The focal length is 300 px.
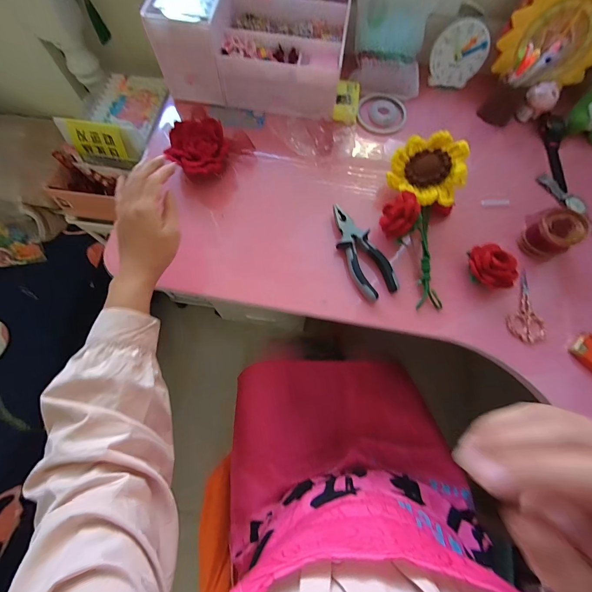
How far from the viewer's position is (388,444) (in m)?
0.545

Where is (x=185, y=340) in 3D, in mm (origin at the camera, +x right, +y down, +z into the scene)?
(-418, 169, 1139)

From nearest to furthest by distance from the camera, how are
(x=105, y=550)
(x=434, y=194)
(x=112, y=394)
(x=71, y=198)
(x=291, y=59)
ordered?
1. (x=105, y=550)
2. (x=112, y=394)
3. (x=434, y=194)
4. (x=291, y=59)
5. (x=71, y=198)

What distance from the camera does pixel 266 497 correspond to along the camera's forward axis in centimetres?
49.3

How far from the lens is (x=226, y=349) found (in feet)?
3.865

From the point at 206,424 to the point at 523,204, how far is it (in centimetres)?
112.6

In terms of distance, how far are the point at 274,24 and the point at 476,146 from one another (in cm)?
42.8

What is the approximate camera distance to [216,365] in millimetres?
1164

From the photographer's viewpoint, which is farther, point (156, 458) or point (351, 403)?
point (351, 403)

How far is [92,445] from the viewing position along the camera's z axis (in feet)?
0.839

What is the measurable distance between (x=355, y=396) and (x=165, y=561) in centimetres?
42.5

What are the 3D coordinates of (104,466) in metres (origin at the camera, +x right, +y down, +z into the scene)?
(-0.163, 0.146, 0.256)

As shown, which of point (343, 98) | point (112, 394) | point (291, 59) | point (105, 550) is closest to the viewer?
point (105, 550)

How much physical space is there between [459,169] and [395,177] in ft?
0.282

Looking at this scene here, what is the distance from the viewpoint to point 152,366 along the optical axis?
0.330 meters

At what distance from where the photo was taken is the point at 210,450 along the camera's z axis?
3.557 ft

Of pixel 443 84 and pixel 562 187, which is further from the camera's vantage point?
pixel 443 84

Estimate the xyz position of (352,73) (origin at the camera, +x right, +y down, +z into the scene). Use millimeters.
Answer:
(103, -405, 547)

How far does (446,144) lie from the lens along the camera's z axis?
0.441 meters

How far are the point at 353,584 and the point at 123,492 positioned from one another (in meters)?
0.185

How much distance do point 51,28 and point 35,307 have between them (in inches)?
22.04

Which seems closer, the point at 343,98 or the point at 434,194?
the point at 434,194

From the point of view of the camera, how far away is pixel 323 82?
481 mm
